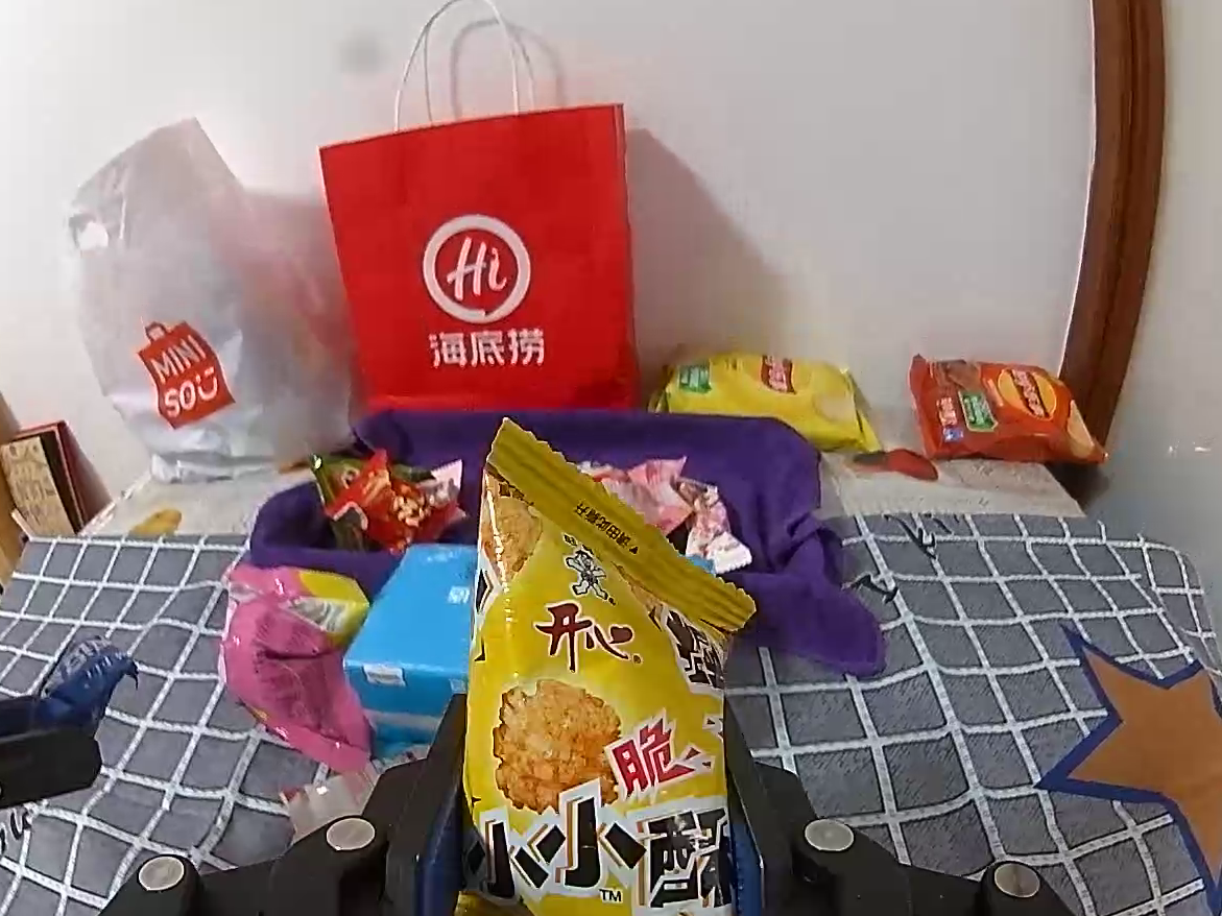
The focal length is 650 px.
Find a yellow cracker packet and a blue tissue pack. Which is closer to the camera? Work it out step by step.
Yellow cracker packet: at (597, 769), depth ≈ 8.4 cm
Blue tissue pack: at (406, 660), depth ≈ 25.4 cm
Comparison: 8.4 < 25.4
Answer: yellow cracker packet
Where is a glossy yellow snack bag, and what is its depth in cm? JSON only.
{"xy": [817, 396], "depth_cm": 50.1}
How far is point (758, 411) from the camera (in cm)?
49.0
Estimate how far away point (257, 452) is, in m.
0.51
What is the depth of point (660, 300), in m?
0.55
